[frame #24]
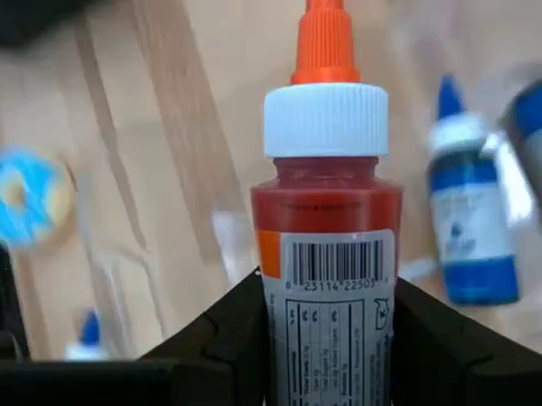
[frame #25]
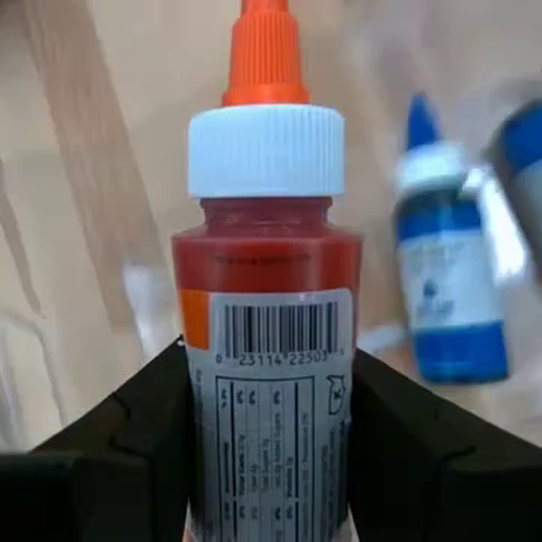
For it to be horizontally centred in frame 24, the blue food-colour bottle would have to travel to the left.
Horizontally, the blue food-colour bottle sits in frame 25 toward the right.
